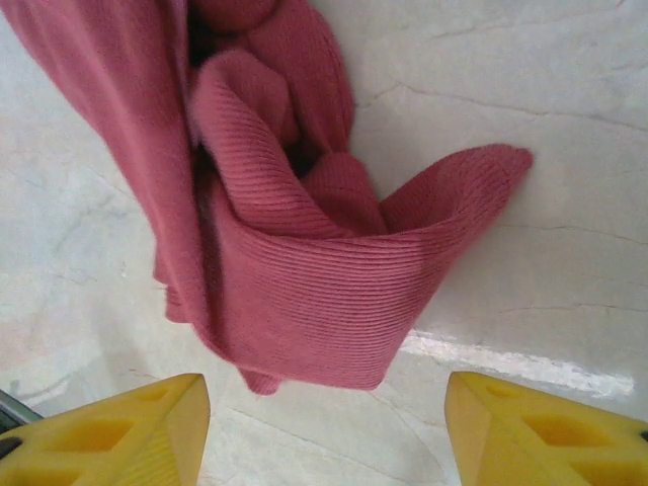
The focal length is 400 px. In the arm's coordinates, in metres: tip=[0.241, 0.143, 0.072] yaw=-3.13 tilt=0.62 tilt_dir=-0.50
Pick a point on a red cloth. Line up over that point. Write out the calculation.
Red cloth: pixel (302, 278)
Where the gripper would land: (376, 349)
Error right in the image ≈ -0.015 m
Error up in the image ≈ 0.023 m
Image right, in the arm's axes = (cos(yaw), sin(yaw)) = (cos(-3.13), sin(-3.13)) = (-1.000, -0.012)
Image up, in the arm's axes = (-sin(yaw), cos(yaw)) = (0.012, -1.000)
Move = error right × image right + error up × image up = -0.015 × (-1.000, -0.012) + 0.023 × (0.012, -1.000) = (0.015, -0.023) m
Goal = tip + move = (0.241, 0.143) + (0.015, -0.023) = (0.256, 0.120) m
Distance to move = √(0.015² + (-0.023)²) = 0.027 m
Lined up before moving (within 0.02 m)? 0.027 ≥ 0.02, so no
